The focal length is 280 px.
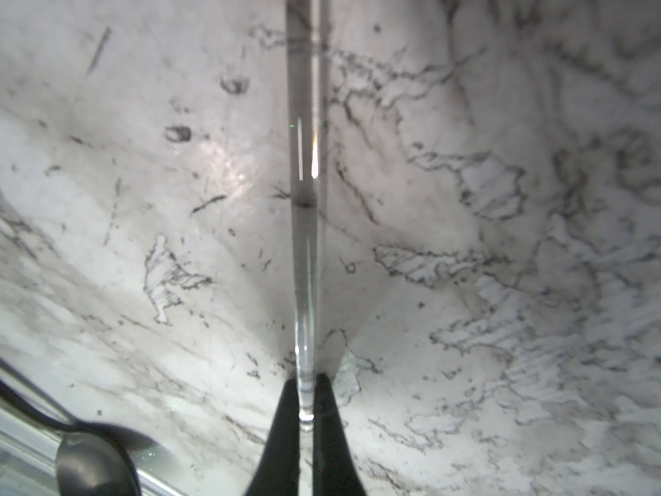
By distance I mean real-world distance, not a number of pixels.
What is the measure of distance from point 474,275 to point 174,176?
0.078 meters

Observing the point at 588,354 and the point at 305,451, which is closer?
the point at 588,354

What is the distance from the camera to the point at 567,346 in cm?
8.6

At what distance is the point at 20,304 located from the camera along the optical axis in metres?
0.083

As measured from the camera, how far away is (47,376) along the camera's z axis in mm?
101

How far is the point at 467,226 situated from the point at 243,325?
0.220 ft

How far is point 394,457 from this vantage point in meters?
0.118

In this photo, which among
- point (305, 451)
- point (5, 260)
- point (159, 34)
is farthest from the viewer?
point (305, 451)

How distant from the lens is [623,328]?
0.083 metres

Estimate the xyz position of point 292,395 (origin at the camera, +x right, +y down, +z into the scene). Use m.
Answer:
(-0.012, 0.042, 0.085)

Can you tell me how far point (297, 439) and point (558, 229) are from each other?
77 millimetres

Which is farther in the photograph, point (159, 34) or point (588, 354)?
point (588, 354)

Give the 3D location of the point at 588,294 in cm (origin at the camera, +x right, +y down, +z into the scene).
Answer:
(6.4, 1.1, 7.7)

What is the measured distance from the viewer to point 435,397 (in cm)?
9.9

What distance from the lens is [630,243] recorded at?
70mm

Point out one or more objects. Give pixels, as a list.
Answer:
- long thin clear stick [305,215]

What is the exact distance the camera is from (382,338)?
0.283 ft
